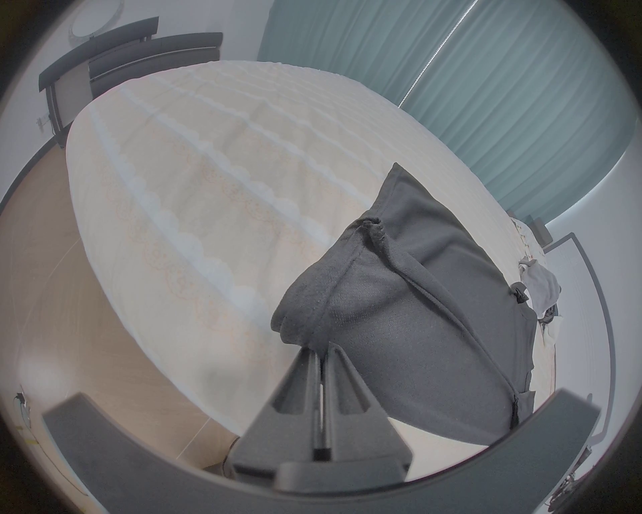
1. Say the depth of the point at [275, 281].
about 11.3 centimetres
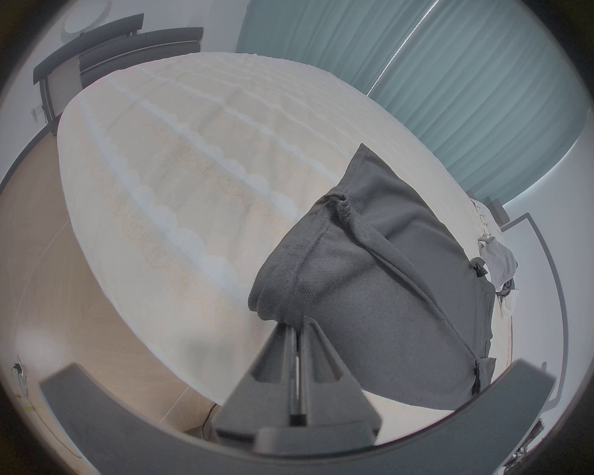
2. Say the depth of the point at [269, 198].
about 13.5 centimetres
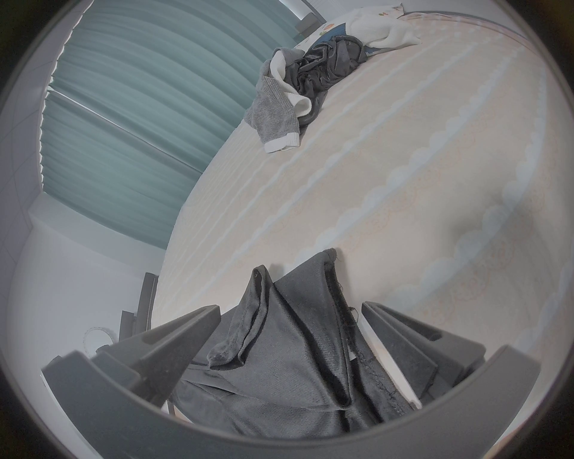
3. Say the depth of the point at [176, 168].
about 135.3 centimetres
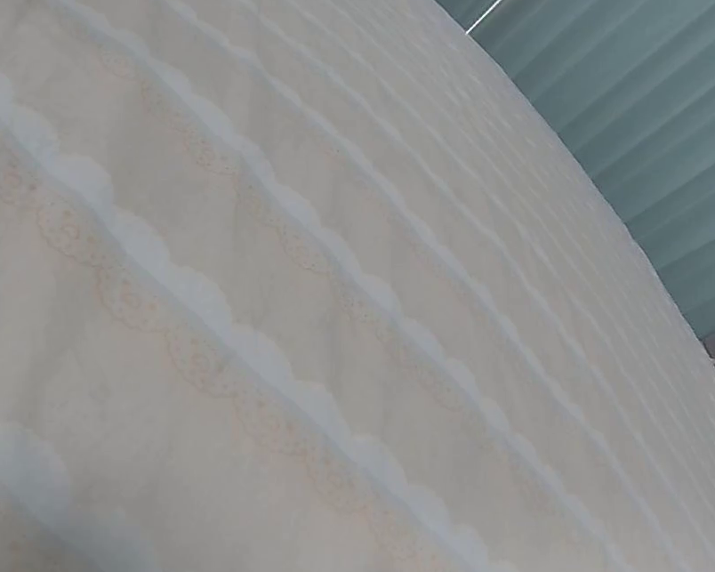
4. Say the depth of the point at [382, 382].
about 18.4 centimetres
